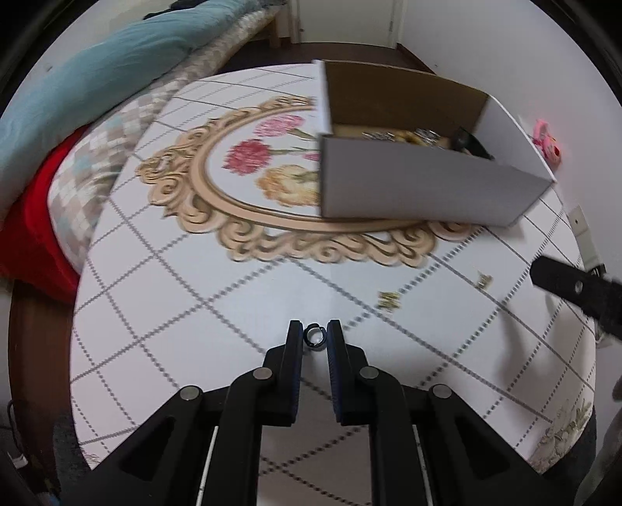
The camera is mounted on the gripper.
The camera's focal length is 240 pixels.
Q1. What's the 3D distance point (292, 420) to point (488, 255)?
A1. approximately 17.9 cm

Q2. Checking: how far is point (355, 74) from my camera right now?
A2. approximately 15.2 cm

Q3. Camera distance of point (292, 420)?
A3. approximately 6.0 cm

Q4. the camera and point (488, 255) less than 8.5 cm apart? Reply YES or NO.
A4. NO

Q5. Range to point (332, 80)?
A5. approximately 15.9 cm

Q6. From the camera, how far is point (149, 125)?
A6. approximately 26.3 cm

